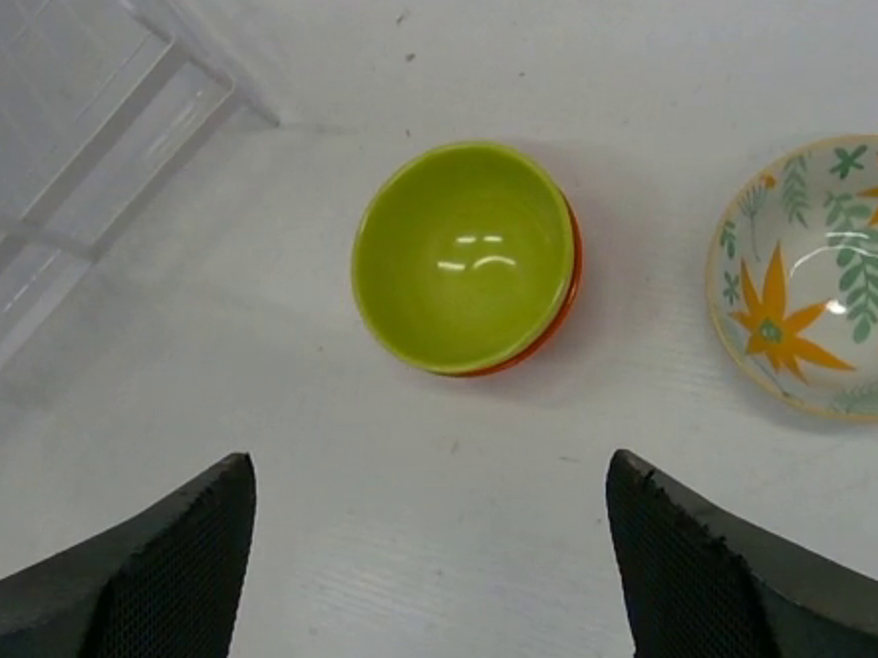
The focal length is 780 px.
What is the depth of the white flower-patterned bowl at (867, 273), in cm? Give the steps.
Physical size ≈ 12.0 cm
Opposite edges: (867, 136), (867, 418)
Size in the image = 418 − 136 = 282 px
Depth = focal length × physical size / size in the image = 780 × 12.0 / 282 = 33.2 cm
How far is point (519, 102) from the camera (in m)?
0.437
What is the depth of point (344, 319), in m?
0.459
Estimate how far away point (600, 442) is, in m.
0.403
